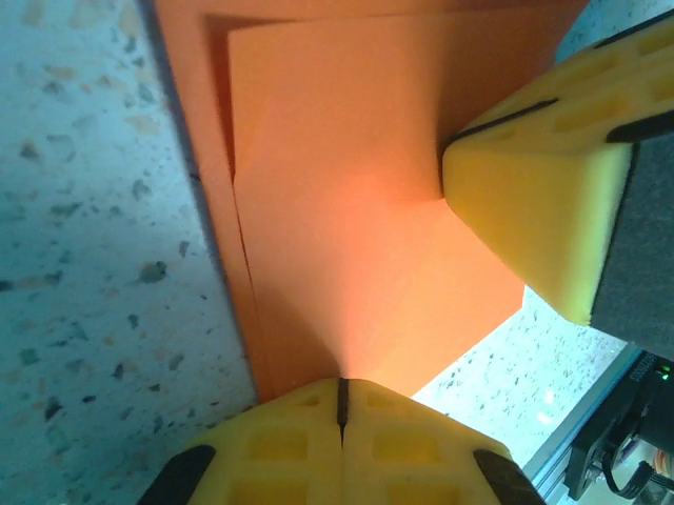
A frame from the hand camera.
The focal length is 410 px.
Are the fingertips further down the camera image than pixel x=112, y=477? no
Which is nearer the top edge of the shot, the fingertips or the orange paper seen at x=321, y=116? the orange paper seen at x=321, y=116
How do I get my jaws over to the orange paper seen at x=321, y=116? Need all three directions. 0.4 cm left, then 6.2 cm up, then 0.1 cm forward
